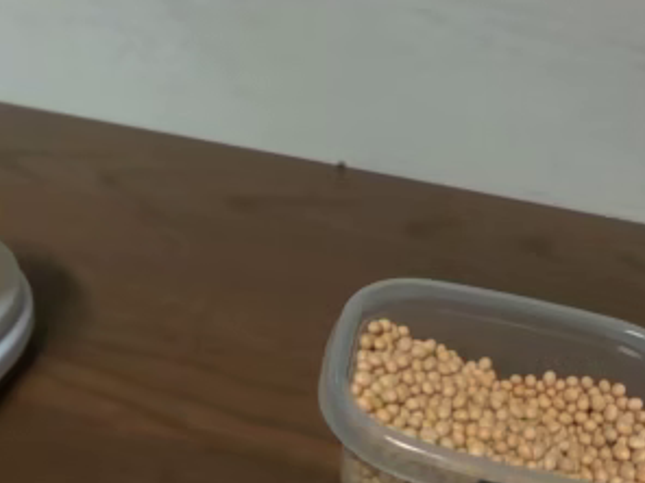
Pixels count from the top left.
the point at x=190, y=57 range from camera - 603 mm
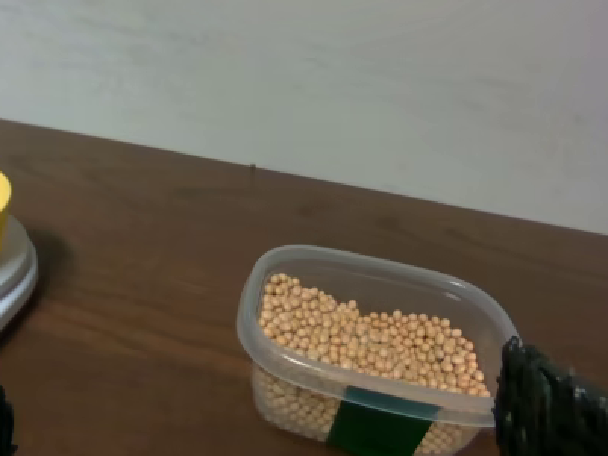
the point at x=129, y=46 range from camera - 556 mm
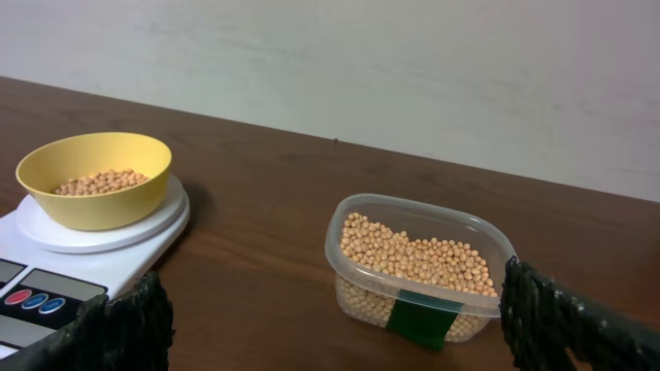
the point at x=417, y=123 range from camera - 585 mm
